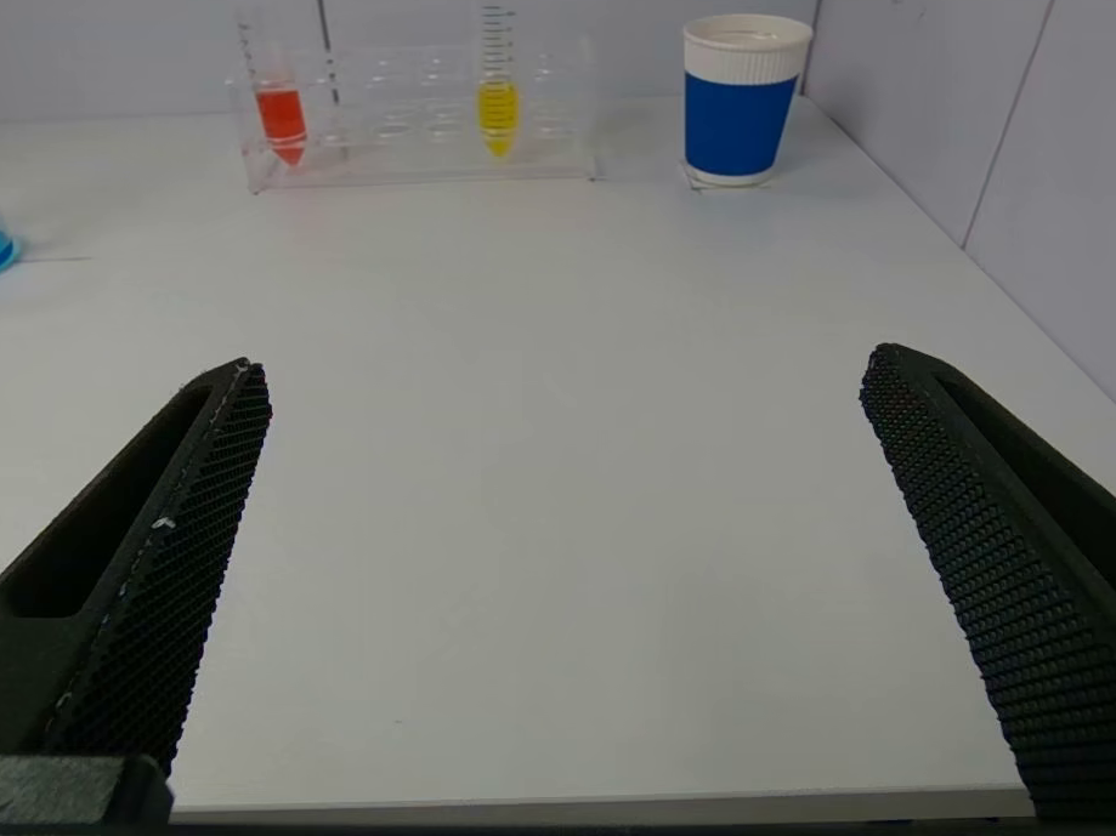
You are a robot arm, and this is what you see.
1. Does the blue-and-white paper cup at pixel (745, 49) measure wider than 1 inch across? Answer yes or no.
yes
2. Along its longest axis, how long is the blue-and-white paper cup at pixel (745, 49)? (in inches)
4.2 inches
